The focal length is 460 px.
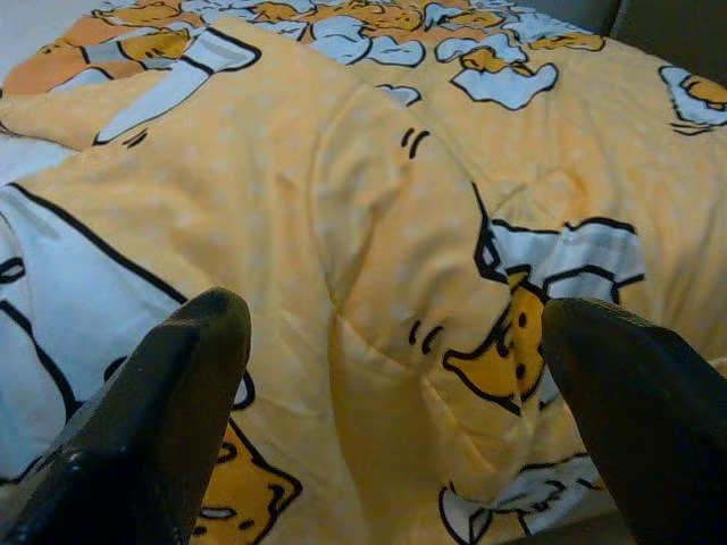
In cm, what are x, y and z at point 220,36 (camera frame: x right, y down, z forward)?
(-13.4, -22.3, 43.7)

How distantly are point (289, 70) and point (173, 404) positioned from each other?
0.353m

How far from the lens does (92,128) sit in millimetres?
417

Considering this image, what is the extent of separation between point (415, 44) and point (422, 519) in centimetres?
57.0

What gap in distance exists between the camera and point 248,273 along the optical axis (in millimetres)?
294

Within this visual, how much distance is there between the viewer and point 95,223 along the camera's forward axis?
0.313 metres

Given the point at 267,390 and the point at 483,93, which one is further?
the point at 483,93

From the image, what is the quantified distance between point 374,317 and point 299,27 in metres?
0.617

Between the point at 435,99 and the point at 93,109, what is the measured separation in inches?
13.29

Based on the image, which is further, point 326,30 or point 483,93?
point 326,30

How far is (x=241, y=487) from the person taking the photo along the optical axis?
1.018ft

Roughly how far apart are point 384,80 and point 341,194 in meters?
0.275

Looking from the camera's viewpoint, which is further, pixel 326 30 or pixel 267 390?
pixel 326 30

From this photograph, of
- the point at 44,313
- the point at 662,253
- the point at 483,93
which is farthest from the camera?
the point at 483,93

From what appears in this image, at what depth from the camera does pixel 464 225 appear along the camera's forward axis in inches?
11.42

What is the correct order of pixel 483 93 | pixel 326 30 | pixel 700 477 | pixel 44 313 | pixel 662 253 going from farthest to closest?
pixel 326 30
pixel 483 93
pixel 662 253
pixel 44 313
pixel 700 477

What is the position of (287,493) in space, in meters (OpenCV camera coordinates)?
(-0.050, 0.150, 0.314)

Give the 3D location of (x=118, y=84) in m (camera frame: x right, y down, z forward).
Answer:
(-0.253, -0.195, 0.480)

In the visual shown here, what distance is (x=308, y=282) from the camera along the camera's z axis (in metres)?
0.294

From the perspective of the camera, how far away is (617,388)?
0.253ft

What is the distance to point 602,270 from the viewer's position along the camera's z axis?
13.77 inches

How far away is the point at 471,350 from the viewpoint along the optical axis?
30.4cm

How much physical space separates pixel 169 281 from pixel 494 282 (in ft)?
0.671
